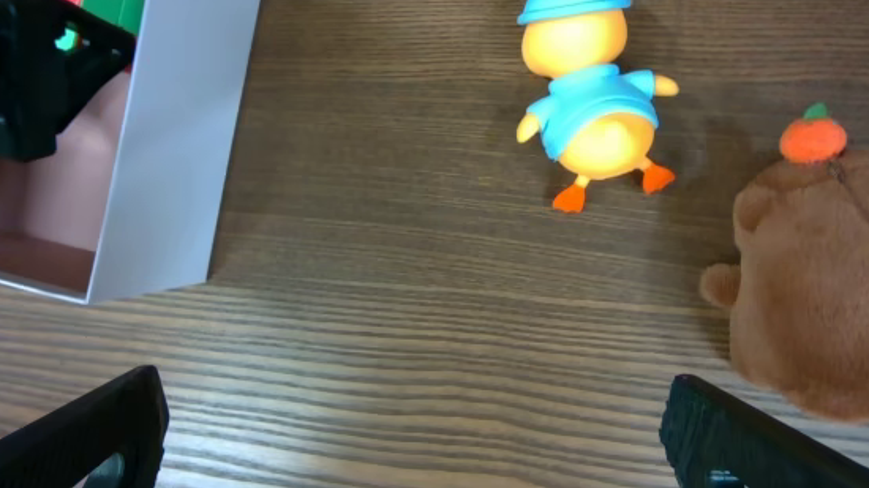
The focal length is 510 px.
The brown plush toy at (x=827, y=292) left of the gripper? (Y/N)
N
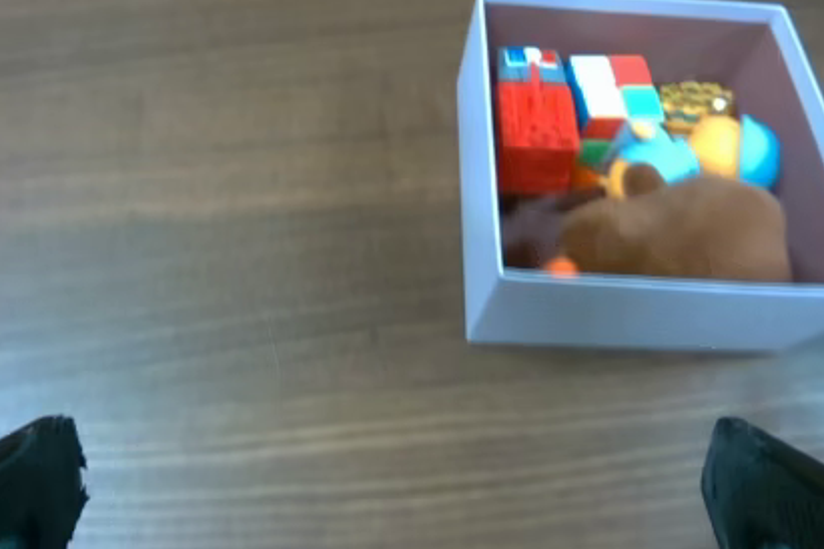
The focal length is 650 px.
The brown plush toy at (x=700, y=227) left of the gripper? (Y/N)
N
